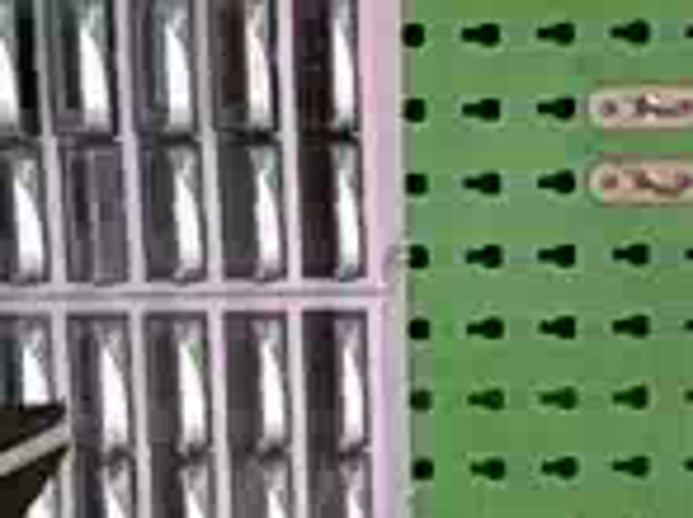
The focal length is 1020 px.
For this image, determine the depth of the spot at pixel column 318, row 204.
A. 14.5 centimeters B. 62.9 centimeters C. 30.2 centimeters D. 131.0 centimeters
B
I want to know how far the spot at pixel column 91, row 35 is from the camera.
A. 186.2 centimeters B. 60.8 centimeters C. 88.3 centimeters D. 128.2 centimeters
B
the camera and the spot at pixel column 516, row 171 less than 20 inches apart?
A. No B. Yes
A
